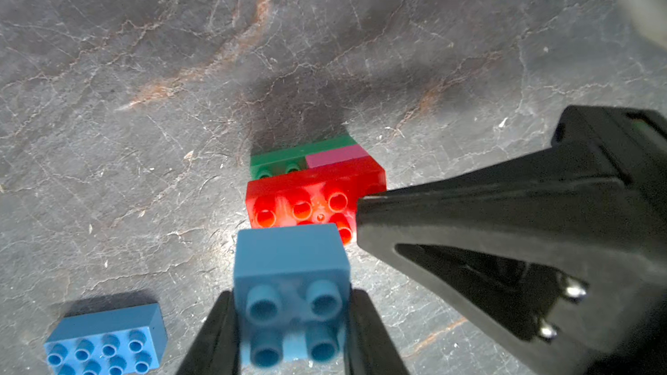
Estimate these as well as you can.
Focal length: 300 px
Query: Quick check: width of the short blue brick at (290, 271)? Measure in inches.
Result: 1.3 in.
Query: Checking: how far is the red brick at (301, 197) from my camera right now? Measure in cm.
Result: 13.5 cm.
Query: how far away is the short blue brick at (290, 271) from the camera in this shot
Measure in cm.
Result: 8.1 cm.
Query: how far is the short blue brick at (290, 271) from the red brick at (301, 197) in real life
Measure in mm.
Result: 56 mm.
